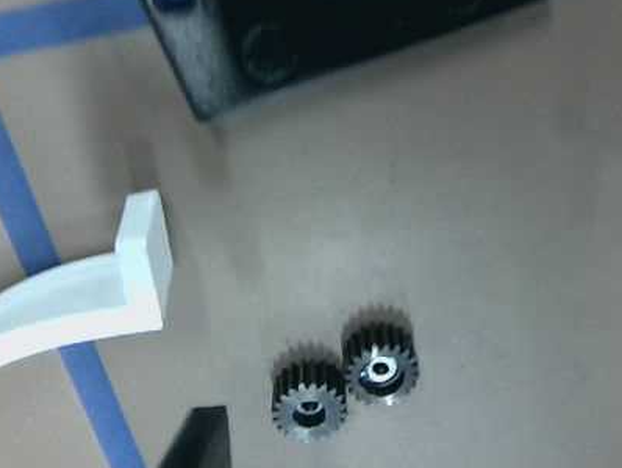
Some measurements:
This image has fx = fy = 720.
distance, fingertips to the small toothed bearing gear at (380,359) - 4.6 cm.
